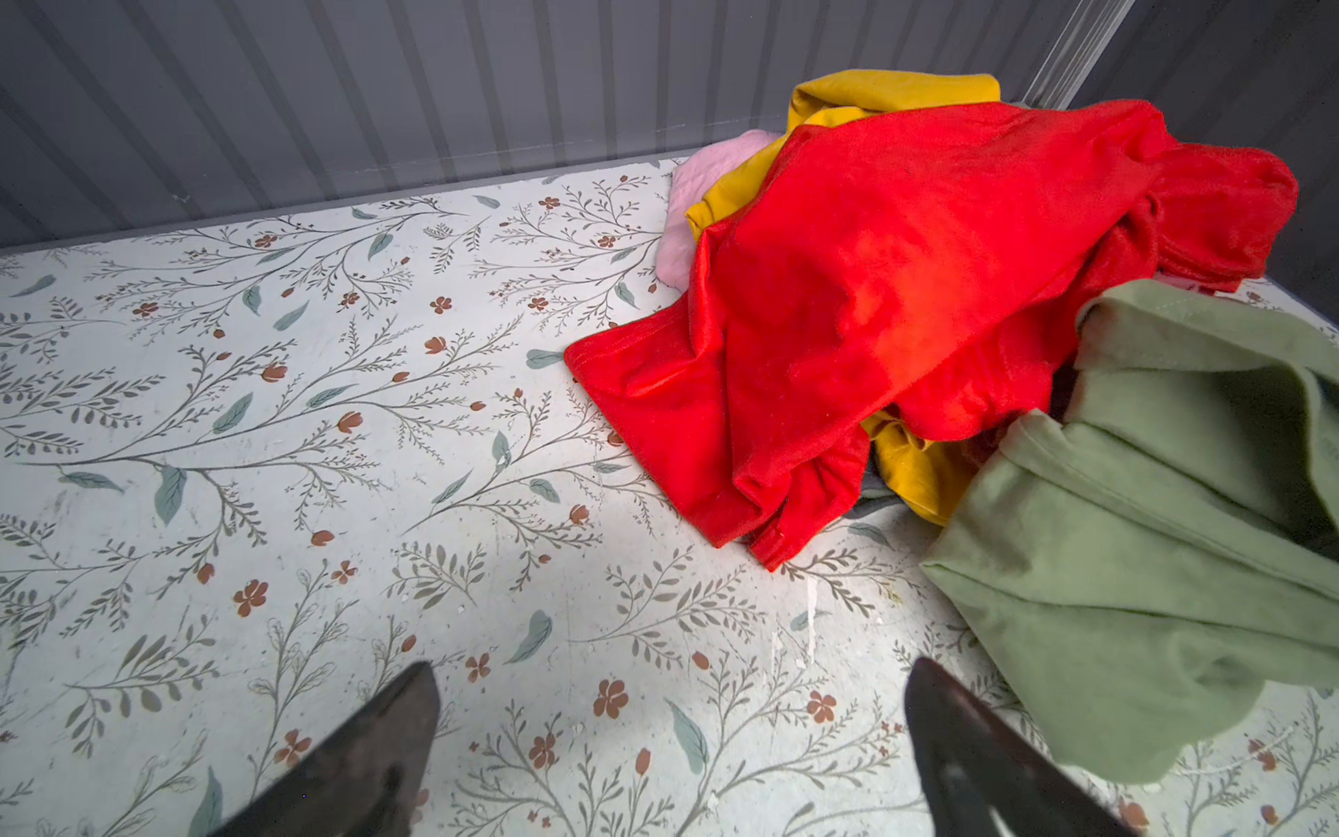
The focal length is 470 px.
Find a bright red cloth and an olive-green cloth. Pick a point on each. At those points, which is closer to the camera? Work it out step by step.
Bright red cloth: pixel (918, 254), depth ~ 22.9 cm
Olive-green cloth: pixel (1132, 562), depth ~ 19.7 cm
Comparison: 19.7 < 22.9
Answer: olive-green cloth
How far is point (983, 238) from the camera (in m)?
0.232
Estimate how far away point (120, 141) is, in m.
0.380
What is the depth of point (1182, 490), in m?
0.190
